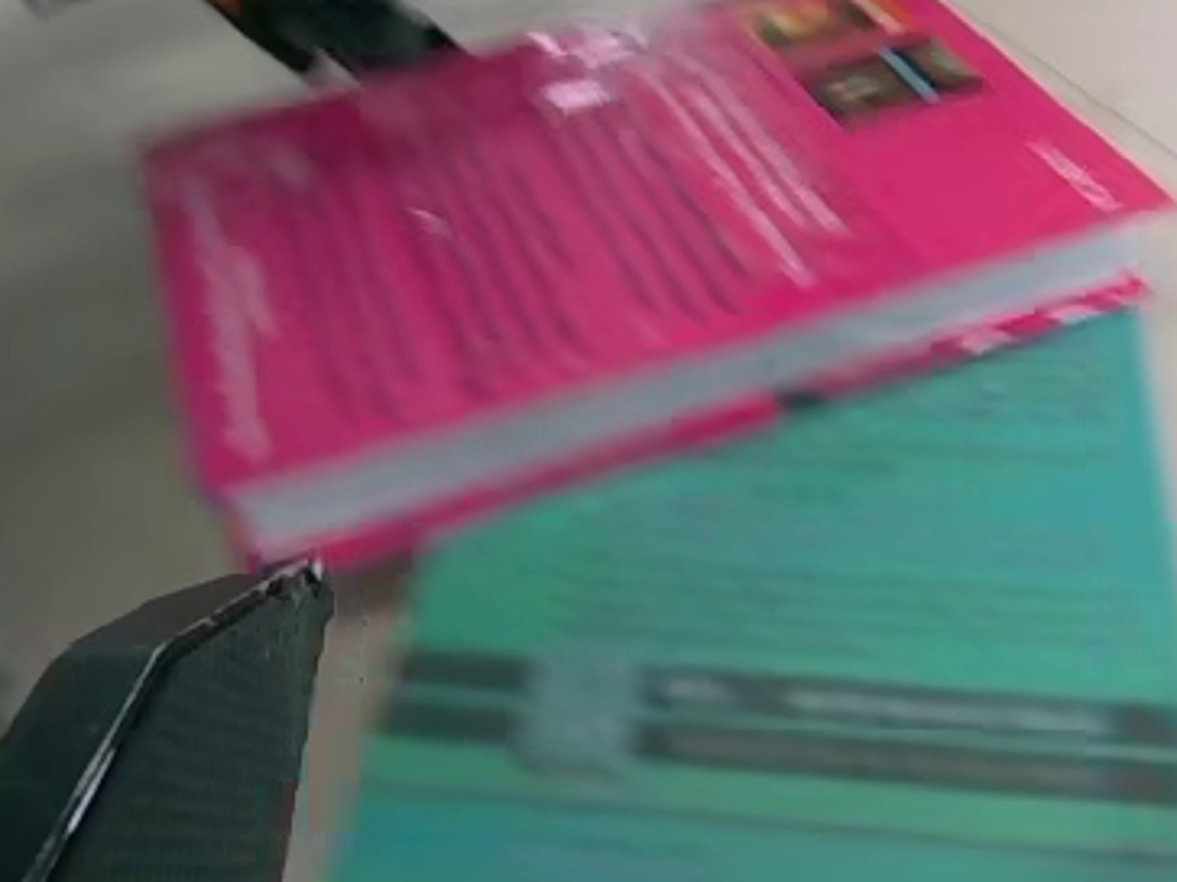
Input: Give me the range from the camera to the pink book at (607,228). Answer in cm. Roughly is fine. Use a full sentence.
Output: The pink book at (607,228) appears at a camera distance of 33 centimeters.
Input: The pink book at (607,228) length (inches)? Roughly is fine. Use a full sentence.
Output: Judging from the image, the pink book at (607,228) is about 10 inches long.
